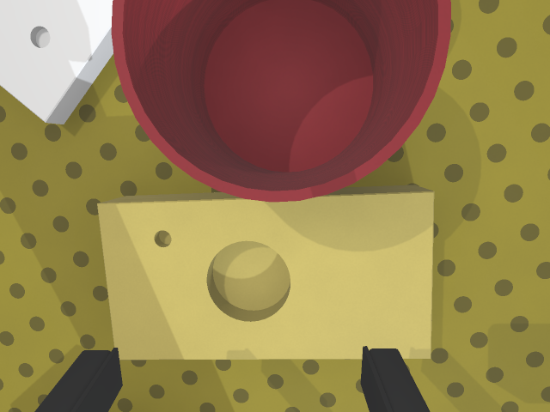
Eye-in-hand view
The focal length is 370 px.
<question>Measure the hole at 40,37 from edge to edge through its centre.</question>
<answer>9 millimetres</answer>
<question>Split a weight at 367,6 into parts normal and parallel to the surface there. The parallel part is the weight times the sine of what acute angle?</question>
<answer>90°</answer>
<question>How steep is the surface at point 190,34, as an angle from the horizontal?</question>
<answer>90°</answer>
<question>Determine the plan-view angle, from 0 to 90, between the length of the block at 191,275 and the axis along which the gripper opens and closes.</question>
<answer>2°</answer>
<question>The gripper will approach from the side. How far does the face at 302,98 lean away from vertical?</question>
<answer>90°</answer>
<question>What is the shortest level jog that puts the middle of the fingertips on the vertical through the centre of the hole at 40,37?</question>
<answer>152 millimetres</answer>
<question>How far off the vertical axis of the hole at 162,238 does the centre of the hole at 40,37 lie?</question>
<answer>106 millimetres</answer>
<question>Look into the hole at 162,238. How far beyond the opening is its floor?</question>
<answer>6 millimetres</answer>
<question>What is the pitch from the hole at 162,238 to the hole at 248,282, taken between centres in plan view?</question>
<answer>42 millimetres</answer>
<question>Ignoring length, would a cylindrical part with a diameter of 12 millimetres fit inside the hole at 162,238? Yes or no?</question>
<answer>no</answer>
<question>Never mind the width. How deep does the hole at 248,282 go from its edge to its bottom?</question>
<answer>12 millimetres</answer>
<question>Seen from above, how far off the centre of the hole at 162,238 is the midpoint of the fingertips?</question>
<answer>50 millimetres</answer>
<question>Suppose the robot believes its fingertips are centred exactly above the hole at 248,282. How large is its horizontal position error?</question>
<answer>7 millimetres</answer>
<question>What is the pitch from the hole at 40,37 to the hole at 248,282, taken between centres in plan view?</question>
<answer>145 millimetres</answer>
